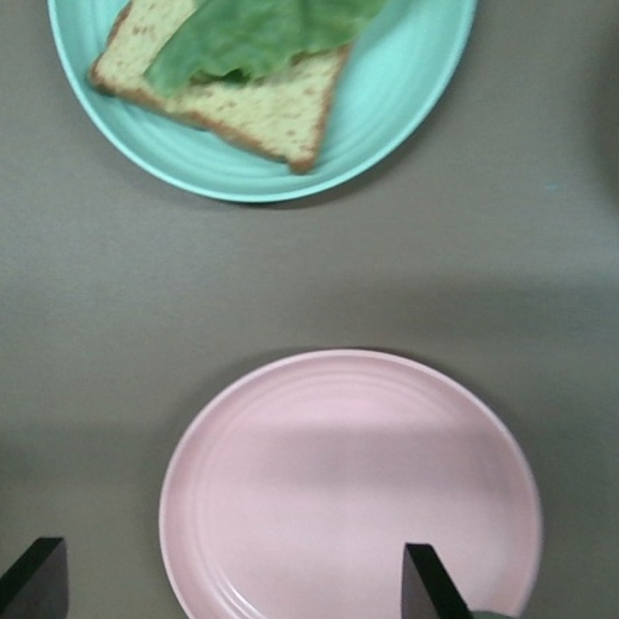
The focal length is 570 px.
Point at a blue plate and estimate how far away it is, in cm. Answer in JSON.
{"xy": [405, 57], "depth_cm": 27.3}
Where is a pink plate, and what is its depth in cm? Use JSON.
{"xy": [333, 458], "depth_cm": 31.6}
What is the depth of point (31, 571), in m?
0.13
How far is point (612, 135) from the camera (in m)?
0.28
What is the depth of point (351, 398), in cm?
30.9
